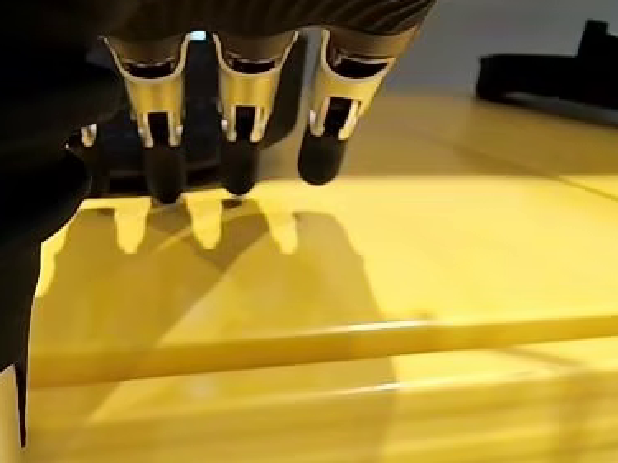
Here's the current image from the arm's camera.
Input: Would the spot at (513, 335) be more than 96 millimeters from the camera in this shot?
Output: Yes.
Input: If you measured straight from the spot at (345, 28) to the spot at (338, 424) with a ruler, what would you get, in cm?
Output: 7.7
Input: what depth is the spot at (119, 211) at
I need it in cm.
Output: 18.3
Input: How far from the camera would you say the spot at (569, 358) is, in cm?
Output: 12.4
